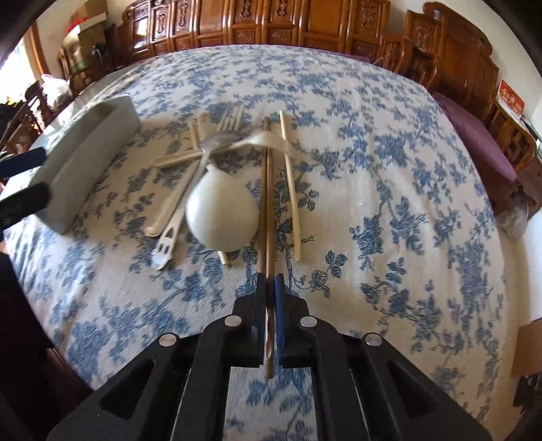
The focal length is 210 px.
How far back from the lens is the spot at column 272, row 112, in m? Its depth is about 0.240 m.
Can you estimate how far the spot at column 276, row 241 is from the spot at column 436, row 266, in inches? Roughly 5.8 in.
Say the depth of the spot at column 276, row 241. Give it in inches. Looks like 6.0 in.
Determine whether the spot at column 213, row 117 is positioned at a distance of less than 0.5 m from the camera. Yes
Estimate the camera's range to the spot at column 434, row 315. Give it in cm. Around 12.0 cm.
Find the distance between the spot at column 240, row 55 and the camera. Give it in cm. It's roughly 40.2 cm from the lens.
